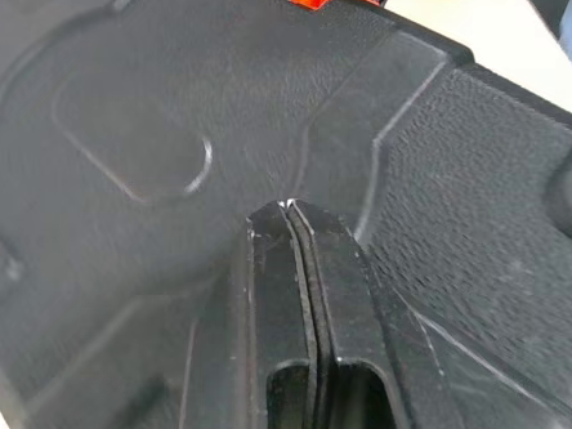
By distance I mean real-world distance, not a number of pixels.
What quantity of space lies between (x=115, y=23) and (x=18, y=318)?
0.094m

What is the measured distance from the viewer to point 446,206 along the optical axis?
105 millimetres

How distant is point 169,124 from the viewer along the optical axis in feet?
0.456

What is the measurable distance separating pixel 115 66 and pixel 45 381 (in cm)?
9.5

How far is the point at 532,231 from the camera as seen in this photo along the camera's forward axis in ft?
0.332

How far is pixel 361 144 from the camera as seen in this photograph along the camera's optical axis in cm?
12.2

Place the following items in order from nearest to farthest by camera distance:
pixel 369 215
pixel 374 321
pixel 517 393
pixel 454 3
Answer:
pixel 374 321 → pixel 517 393 → pixel 369 215 → pixel 454 3

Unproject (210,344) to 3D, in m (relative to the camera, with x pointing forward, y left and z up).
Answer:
(0.065, 0.010, -0.017)

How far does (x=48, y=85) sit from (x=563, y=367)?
147 millimetres

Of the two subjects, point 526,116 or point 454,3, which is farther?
point 454,3

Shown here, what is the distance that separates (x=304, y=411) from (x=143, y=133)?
9.9 centimetres

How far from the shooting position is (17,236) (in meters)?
0.125

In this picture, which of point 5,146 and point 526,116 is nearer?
point 526,116

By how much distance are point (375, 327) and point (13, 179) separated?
0.127 m

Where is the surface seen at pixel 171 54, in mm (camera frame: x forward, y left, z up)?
(153, 35, 49)

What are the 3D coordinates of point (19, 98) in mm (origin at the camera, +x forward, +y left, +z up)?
(147, 81, 35)

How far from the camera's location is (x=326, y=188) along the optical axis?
120 millimetres

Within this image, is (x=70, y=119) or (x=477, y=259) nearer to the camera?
(x=477, y=259)

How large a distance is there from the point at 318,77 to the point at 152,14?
0.217ft

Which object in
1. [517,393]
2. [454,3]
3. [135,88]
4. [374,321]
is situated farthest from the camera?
[454,3]

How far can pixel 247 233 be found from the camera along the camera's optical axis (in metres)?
0.090

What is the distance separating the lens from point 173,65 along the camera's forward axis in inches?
5.91

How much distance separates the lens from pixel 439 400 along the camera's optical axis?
6.4 cm
